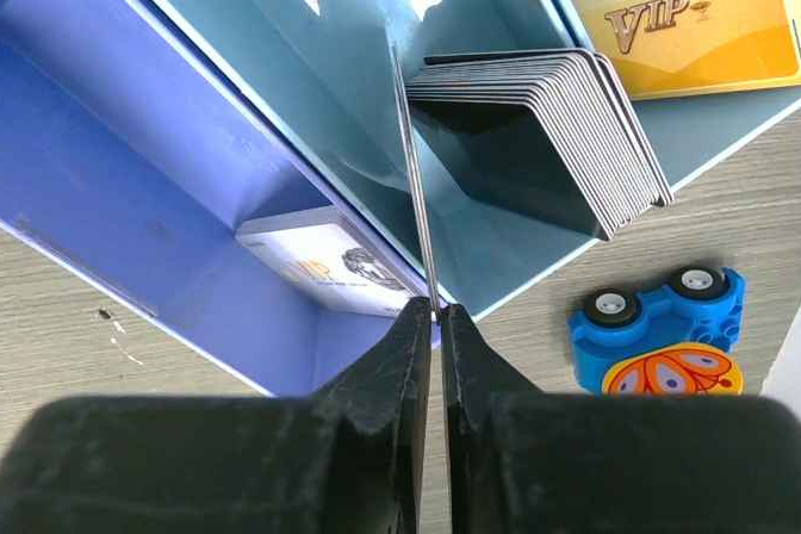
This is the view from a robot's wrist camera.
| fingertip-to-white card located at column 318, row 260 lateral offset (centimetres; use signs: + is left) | 4 |
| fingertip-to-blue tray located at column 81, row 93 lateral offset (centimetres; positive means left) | 13 |
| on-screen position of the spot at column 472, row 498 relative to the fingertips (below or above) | below |
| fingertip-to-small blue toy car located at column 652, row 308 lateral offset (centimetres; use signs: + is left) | -11 |
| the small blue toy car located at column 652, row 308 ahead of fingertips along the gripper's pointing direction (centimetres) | 7 |
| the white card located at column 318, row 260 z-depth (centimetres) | 19 |
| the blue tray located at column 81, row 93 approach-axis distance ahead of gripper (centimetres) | 8 |
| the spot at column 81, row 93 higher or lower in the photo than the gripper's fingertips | higher |
